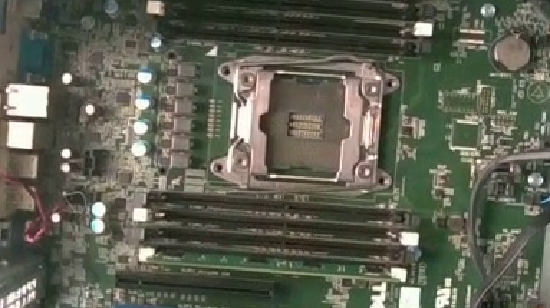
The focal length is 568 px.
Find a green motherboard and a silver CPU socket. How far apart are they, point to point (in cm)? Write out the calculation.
Green motherboard: at (472, 131), depth ~ 33.0 cm
Silver CPU socket: at (306, 125), depth ~ 32.9 cm
Gap across the image ~ 9.7 cm
Depth gap = 33.0 - 32.9 = 0.1 cm
Straight-line distance = sqrt(gap across the image**2 + depth gap**2) = sqrt(9.7**2 + 0.1**2) = 9.7 cm
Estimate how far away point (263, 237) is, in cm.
33.0
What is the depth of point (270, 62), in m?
0.326
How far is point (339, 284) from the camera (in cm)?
33.2
